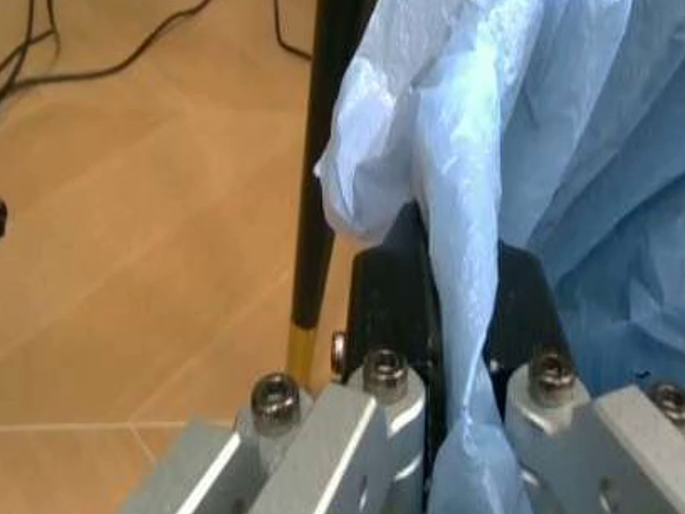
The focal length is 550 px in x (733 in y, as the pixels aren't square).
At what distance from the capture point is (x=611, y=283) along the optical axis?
0.173 meters

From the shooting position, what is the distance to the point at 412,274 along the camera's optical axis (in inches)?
3.95

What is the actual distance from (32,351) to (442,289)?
24.16 inches

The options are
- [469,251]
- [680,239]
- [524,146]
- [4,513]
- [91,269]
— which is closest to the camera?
[469,251]

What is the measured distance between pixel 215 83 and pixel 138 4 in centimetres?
22.8

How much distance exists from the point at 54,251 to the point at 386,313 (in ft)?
2.191

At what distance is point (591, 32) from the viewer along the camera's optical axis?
4.49 inches

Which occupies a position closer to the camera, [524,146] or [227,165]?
[524,146]

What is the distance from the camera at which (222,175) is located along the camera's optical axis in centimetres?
75.1

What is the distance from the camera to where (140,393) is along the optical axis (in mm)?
577

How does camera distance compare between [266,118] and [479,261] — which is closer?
[479,261]

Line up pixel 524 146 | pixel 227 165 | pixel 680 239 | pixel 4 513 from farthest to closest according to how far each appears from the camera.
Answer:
pixel 227 165 > pixel 4 513 > pixel 680 239 > pixel 524 146

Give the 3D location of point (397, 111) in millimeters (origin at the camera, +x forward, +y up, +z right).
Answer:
(123, 25, 13)

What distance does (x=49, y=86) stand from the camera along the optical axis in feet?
2.720

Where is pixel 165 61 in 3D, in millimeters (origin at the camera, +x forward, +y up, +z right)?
(883, 234, -278)

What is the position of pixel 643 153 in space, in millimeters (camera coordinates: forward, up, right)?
(154, 23, 90)

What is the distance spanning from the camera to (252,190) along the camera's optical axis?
0.741m

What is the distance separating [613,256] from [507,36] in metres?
0.100

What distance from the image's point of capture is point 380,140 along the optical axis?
4.92 inches

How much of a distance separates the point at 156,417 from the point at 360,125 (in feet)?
1.628

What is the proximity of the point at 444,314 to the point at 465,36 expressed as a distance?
38 mm

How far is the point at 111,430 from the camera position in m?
0.555
